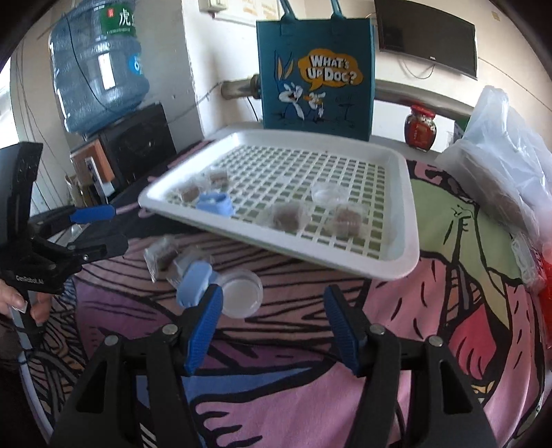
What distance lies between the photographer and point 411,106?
1.163ft

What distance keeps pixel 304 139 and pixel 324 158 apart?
0.177 feet

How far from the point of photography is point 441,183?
266 mm

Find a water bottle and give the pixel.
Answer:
(97, 65)

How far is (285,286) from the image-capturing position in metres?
0.171

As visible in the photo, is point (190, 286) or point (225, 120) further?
point (225, 120)

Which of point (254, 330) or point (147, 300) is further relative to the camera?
point (147, 300)

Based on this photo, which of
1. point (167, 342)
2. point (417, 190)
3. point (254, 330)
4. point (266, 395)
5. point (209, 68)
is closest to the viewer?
point (167, 342)

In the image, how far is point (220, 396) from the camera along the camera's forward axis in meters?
0.107

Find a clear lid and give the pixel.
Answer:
[328,193]

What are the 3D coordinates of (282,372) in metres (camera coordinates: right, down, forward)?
(0.006, 0.094, 0.120)

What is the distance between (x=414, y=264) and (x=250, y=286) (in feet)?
0.430

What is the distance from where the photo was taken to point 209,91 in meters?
0.480

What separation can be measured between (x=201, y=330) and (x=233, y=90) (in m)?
0.640

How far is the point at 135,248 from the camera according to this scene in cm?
21.7

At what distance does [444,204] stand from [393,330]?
217mm

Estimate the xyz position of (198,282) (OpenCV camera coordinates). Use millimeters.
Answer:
(-56, 37, 150)

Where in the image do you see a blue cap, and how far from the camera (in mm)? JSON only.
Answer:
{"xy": [216, 204], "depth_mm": 209}

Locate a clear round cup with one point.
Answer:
[240, 293]

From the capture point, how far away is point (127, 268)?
0.642 feet

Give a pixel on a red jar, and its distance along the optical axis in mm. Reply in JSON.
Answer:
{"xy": [421, 128], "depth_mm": 347}

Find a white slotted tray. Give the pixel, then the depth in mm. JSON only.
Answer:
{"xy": [407, 193], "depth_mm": 193}

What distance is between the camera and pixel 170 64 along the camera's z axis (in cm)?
38.4
